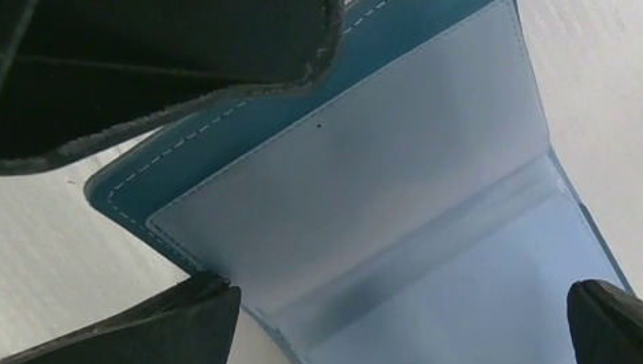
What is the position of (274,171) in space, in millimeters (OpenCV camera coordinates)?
(-10, -2, 142)

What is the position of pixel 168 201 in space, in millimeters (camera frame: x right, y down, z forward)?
(-33, 5, 137)

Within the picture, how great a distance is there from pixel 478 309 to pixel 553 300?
25mm

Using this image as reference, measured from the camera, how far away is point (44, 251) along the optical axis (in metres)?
0.18

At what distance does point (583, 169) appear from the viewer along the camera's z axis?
17.9cm

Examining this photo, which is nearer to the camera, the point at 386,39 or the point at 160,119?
the point at 160,119

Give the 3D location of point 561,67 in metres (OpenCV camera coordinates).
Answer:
(0.075, -0.036, 0.176)

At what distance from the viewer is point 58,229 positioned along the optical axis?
18.4cm

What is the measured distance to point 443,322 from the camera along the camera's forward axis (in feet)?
0.58

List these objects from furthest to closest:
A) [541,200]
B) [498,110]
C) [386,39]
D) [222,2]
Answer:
[541,200] > [498,110] > [386,39] > [222,2]

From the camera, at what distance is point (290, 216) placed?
0.15m

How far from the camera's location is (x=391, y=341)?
179 millimetres

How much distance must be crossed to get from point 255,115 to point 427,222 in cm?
6.6

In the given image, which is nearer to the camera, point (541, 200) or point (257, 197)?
point (257, 197)

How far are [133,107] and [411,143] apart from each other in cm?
8.4

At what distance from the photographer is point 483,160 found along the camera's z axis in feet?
0.54

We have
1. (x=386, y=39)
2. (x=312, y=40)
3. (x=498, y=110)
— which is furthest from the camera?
(x=498, y=110)

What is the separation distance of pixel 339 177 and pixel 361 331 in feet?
0.18

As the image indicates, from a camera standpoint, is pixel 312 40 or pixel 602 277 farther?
pixel 602 277

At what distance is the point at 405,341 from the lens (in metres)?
0.18

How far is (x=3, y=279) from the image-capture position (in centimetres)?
18.6

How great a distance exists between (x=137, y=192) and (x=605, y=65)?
0.14 m

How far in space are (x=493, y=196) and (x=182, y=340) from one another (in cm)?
9.9
